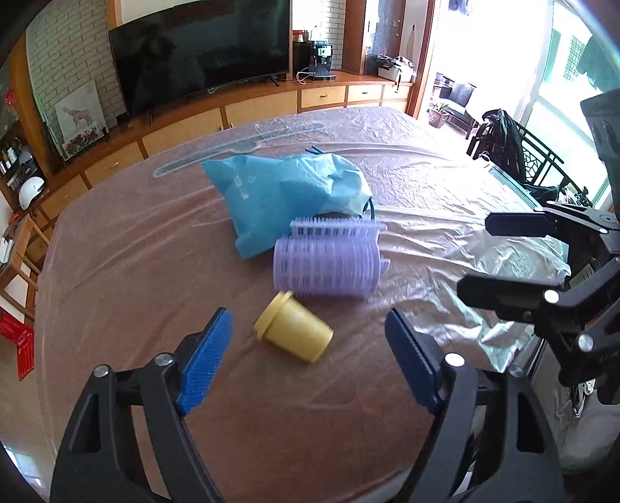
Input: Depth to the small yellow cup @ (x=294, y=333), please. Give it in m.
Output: It's roughly 0.132 m from the lens.
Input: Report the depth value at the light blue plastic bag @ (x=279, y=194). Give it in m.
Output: Around 0.172 m.
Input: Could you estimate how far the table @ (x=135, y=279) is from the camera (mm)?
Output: Maybe 174 mm.
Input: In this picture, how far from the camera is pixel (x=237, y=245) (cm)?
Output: Pixel (x=237, y=245) sits about 17.4 cm away.
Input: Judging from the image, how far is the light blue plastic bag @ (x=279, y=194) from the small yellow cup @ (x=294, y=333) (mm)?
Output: roughly 100 mm
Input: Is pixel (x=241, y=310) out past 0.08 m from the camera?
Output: yes
